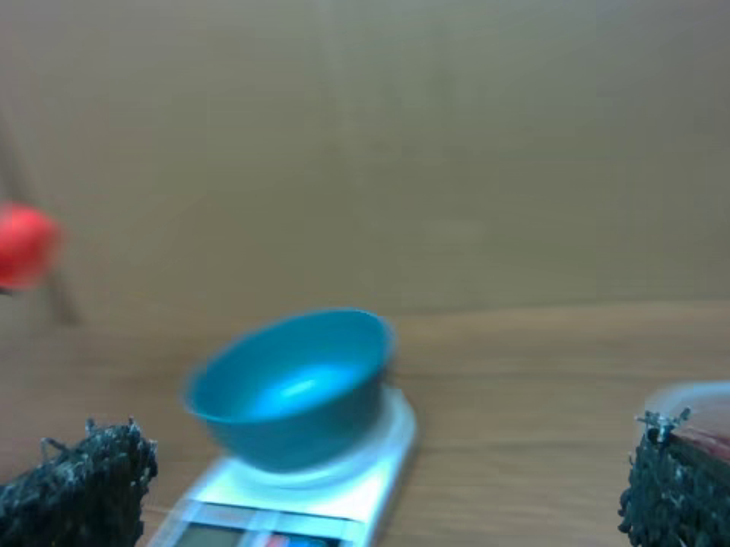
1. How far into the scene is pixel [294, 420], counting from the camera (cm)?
Approximately 32.9 cm
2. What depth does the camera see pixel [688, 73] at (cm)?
Approximately 46.8 cm
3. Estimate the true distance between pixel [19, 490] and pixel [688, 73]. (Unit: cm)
Approximately 59.1 cm
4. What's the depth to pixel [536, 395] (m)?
Approximately 0.445 m
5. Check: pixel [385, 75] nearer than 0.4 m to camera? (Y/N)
N
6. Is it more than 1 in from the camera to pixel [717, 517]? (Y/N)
Y
